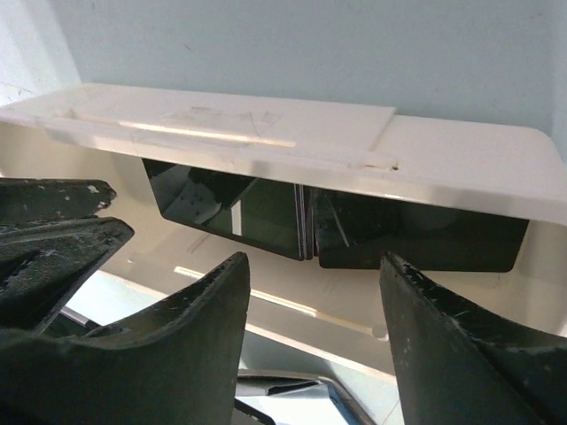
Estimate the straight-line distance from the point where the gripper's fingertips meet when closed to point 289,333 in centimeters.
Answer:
4.6

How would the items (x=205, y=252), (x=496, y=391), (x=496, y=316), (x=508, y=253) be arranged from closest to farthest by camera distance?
(x=496, y=391) < (x=496, y=316) < (x=508, y=253) < (x=205, y=252)

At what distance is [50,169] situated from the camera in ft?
0.763

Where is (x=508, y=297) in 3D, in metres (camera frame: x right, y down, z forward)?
(0.100, 0.038, 0.161)

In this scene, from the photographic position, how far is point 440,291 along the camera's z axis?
3.84 inches

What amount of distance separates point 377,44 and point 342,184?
67 mm

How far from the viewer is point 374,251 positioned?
17.2 centimetres

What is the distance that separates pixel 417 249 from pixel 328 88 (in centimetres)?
8.1

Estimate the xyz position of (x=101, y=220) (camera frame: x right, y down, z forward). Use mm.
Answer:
(-79, 4, 172)

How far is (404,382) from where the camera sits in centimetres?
10.7

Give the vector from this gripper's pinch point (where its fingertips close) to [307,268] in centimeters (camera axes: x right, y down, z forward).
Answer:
(0.1, 1.1, 4.9)

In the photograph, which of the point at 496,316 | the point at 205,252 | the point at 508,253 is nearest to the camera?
the point at 496,316

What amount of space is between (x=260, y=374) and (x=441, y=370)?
287 mm

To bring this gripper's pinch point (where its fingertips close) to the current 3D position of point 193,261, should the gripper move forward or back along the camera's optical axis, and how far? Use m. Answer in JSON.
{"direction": "forward", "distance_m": 0.070}

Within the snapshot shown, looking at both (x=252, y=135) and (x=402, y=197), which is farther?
(x=252, y=135)

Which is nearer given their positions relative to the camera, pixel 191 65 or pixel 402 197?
pixel 402 197

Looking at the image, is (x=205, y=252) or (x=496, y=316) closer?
(x=496, y=316)

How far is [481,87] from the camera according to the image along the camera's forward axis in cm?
13.1

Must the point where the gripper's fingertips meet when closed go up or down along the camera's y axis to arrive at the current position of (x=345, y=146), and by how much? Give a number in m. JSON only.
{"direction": "up", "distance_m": 0.039}

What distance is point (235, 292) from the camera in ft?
0.397

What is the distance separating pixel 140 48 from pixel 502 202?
18.6cm

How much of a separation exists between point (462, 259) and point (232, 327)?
0.107 meters

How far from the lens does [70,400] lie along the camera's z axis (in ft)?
0.159

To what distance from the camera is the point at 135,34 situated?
196 millimetres

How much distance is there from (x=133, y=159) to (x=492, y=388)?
24.3cm

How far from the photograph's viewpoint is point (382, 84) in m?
0.149

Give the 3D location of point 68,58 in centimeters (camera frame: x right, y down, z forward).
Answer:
(-12.3, -8.9, 23.0)
